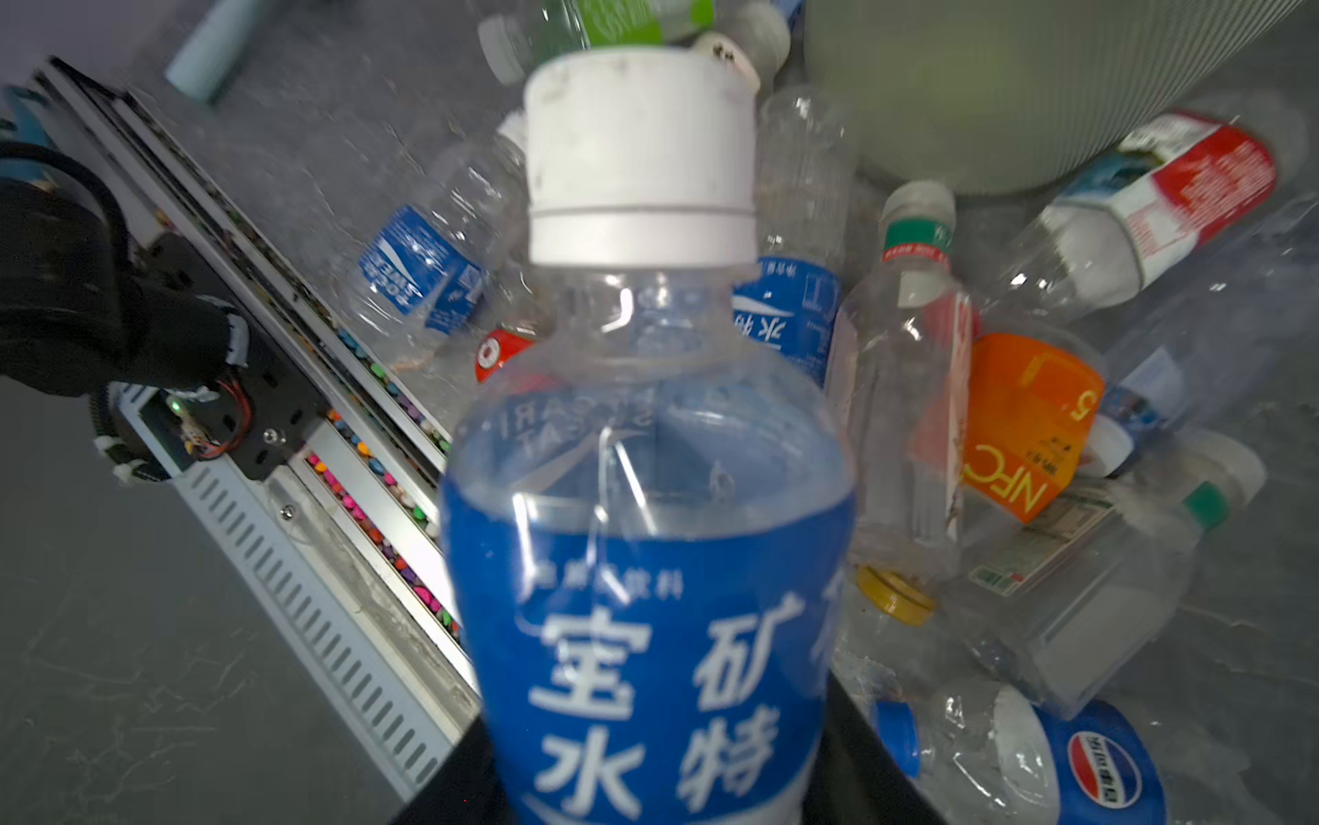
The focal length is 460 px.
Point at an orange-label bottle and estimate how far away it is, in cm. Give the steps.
Position in the image: (1037, 390)
Edges: (992, 499), (1047, 344)
Apparent span = √((1047 - 992)² + (499 - 344)²) = 164 px
Physical span ≈ 7.8 cm
Distance = focal length × physical span / apparent span = 460 × 7.8 / 164 = 21.9 cm
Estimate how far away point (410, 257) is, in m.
0.277
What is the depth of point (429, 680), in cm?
30.0
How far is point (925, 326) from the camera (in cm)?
24.1
